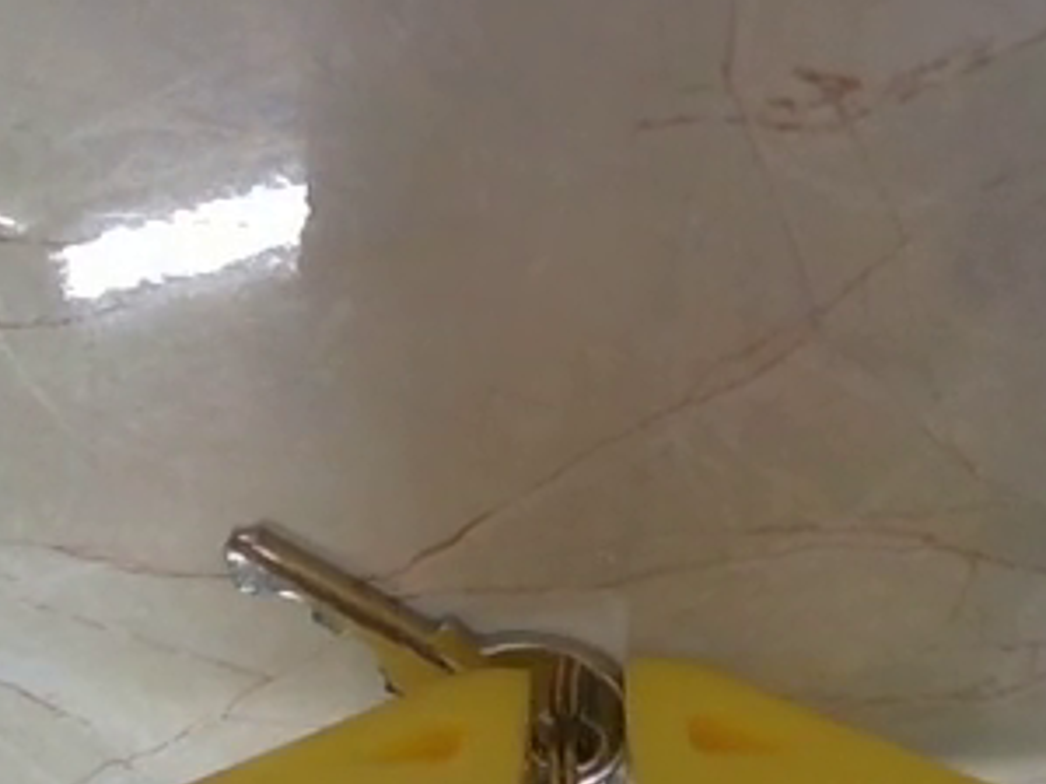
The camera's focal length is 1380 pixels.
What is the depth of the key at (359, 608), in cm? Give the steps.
True size ≈ 1.8 cm
Opposite edges: (229, 543), (477, 667)
Size in the image = √((477 − 229)² + (667 − 543)²) = 277 px
Distance from the camera = focal length × true size ÷ size in the image = 1380 × 1.8 ÷ 277 = 9.0 cm
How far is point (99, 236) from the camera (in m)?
0.075
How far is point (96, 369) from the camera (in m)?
0.081
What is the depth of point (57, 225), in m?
0.075
